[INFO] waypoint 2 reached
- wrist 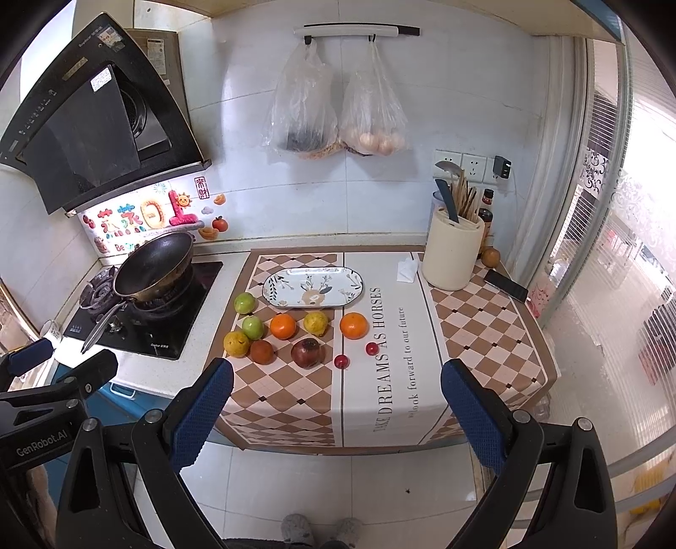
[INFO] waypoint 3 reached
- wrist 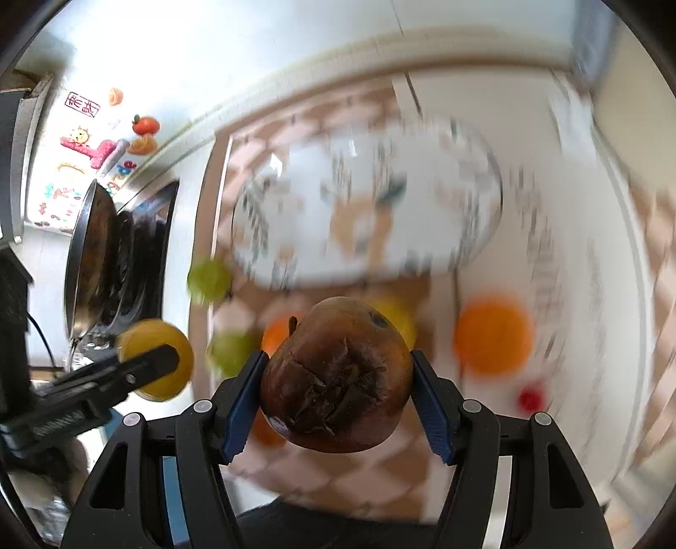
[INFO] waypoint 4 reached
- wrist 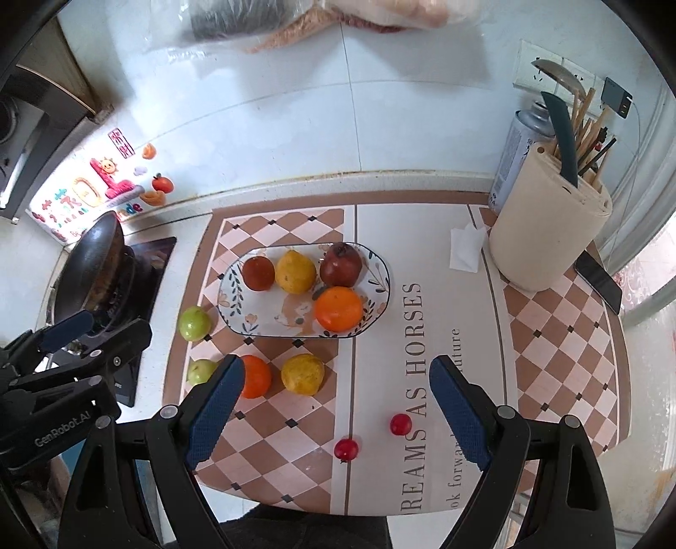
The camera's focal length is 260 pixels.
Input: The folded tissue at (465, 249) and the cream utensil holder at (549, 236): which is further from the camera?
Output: folded tissue
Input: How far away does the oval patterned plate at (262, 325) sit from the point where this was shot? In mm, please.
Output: 388
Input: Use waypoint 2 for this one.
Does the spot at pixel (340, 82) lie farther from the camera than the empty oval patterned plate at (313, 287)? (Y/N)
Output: N
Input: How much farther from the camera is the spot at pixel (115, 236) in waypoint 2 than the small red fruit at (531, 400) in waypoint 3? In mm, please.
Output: 682
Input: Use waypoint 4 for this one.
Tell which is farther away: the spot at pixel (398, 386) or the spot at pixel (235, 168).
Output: spot at pixel (235, 168)
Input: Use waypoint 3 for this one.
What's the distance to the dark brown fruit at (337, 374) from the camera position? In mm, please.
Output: 80
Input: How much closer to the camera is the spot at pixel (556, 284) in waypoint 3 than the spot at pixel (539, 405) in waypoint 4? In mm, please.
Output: 106
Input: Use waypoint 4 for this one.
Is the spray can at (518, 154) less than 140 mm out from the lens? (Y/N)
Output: N
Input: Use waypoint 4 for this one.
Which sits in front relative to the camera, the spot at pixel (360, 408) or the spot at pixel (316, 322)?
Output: spot at pixel (360, 408)
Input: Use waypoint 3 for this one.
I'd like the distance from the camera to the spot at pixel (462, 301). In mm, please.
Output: 202
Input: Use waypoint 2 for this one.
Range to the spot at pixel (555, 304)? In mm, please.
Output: 630
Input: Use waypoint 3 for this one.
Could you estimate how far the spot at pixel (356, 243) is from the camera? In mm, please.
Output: 235
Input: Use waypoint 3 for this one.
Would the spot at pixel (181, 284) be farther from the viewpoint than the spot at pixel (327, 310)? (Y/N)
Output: Y
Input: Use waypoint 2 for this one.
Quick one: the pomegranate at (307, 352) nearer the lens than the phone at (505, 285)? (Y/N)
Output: Y
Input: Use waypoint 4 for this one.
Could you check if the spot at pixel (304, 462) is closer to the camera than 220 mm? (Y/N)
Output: N
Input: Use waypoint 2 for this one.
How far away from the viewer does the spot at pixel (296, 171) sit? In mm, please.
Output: 717
